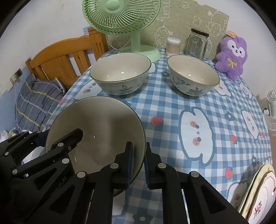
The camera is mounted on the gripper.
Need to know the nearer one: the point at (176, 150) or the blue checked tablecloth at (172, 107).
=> the point at (176, 150)
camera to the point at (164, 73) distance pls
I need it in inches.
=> 11.1 in
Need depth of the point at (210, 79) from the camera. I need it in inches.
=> 7.6 in
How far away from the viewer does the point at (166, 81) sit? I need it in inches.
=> 10.3 in
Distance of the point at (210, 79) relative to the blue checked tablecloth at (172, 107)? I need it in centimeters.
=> 11.8 cm
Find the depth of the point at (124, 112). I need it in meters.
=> 0.133 m
